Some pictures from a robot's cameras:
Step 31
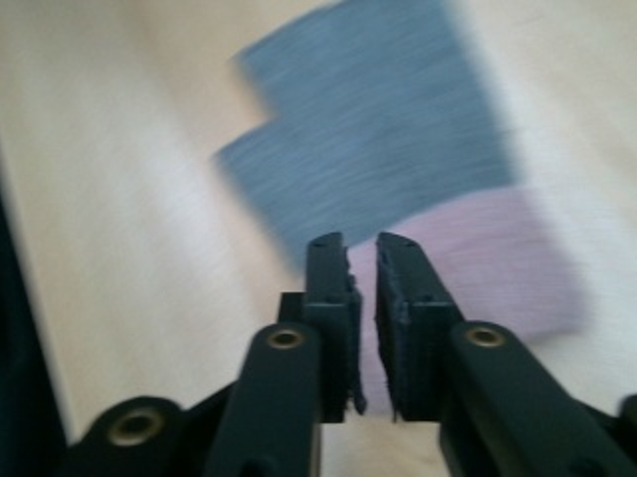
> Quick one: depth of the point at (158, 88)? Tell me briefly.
Approximately 7.8in.
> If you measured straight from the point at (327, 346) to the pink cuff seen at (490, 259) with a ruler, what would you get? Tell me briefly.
Roughly 3.4in in a straight line.
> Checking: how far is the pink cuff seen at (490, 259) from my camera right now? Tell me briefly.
That's 5.5in.
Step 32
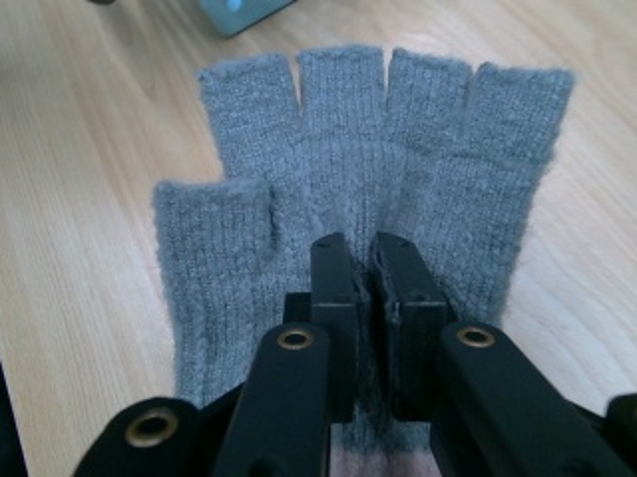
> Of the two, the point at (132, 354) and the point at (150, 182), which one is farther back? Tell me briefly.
I'd go with the point at (150, 182).
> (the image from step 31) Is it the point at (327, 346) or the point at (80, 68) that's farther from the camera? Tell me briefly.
The point at (80, 68) is more distant.
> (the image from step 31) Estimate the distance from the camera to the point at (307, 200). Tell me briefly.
6.8in from the camera.
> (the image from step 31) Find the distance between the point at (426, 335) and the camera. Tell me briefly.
Somewhere near 2.8in.
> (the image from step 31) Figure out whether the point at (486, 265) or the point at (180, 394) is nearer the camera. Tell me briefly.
The point at (486, 265), I think.
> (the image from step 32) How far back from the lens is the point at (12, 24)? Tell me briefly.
The camera is 11.7in from the point at (12, 24).
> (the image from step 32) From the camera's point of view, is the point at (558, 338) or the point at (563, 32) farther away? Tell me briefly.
The farther one is the point at (563, 32).
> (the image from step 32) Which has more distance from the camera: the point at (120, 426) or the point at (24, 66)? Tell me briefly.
The point at (24, 66) is deeper.
